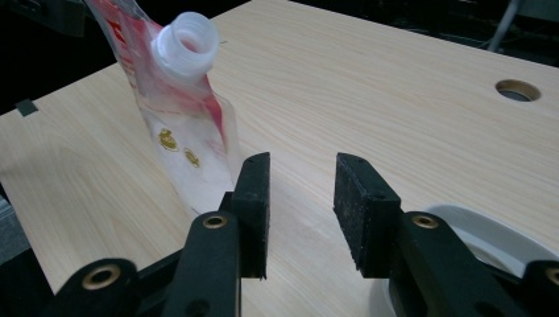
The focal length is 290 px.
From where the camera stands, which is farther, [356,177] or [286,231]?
[286,231]

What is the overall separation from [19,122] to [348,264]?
488 millimetres

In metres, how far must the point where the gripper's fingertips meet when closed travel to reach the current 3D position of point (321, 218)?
0.17

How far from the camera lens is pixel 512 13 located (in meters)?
1.27

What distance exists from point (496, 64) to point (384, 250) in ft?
1.54

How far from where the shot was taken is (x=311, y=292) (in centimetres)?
22.5

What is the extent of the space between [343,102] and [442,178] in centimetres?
15.5

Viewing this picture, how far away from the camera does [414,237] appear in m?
0.06

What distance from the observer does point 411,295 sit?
6.6 centimetres

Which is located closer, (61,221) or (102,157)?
(61,221)

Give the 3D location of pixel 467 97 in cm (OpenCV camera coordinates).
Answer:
(24.4, -7.9, 36.9)

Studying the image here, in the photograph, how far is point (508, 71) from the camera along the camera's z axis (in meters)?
0.40

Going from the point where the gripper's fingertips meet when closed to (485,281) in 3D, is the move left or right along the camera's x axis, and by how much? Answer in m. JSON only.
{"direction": "right", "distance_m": 0.028}

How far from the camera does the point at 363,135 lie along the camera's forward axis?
0.34 m

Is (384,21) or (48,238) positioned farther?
(384,21)

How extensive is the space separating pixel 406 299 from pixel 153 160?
323 mm

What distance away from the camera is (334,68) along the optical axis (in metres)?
0.44

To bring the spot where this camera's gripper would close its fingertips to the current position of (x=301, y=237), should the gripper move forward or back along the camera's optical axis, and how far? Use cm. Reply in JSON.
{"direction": "forward", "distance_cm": 14.5}

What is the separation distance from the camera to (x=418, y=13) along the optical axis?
1690 mm

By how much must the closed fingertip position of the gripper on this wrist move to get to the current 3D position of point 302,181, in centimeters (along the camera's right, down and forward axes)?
(1.6, 1.8, 18.6)

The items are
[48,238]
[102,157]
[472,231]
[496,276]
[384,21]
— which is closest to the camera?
[496,276]

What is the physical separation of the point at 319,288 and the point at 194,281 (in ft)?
0.65

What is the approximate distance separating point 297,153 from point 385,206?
0.827ft

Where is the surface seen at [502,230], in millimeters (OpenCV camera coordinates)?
(192, 62, 244)

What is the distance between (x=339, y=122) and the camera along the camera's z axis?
0.35 meters

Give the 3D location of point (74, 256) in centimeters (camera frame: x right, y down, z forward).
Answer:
(-18.8, 9.1, 26.1)

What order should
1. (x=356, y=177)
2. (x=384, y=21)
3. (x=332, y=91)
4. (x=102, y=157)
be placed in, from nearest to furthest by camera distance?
(x=356, y=177), (x=102, y=157), (x=332, y=91), (x=384, y=21)
